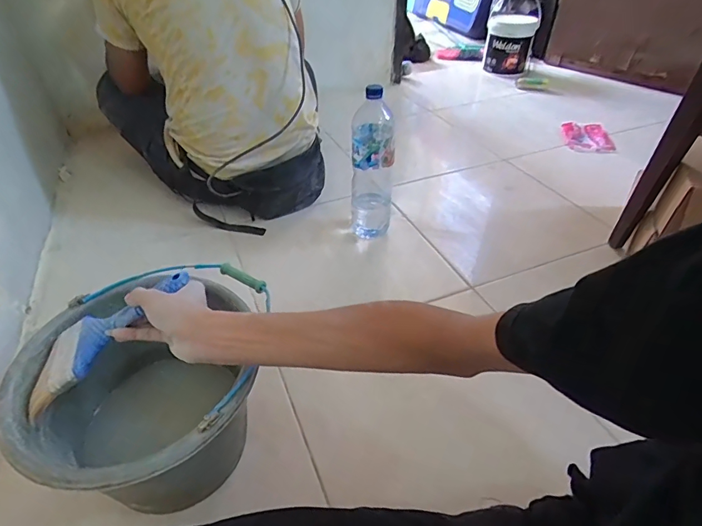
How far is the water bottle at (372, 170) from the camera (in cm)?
89.3
